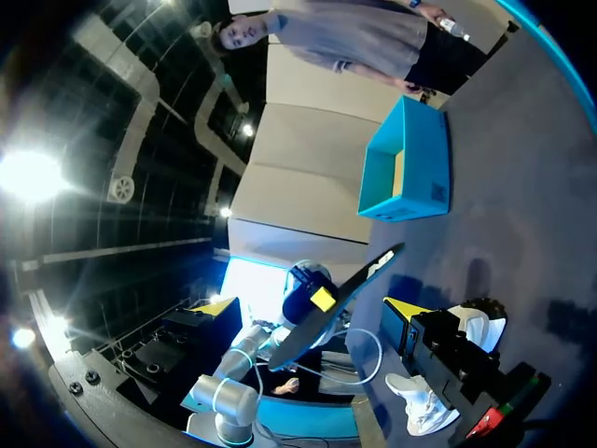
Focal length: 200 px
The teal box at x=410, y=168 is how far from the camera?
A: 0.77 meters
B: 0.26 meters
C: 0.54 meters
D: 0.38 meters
D
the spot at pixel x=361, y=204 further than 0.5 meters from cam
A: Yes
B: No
A
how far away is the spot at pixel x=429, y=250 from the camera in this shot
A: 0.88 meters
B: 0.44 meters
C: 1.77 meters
B
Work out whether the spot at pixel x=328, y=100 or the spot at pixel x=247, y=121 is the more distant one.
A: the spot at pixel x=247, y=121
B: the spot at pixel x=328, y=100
A
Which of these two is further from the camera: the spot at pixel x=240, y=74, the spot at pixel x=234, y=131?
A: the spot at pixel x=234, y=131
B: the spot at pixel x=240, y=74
A
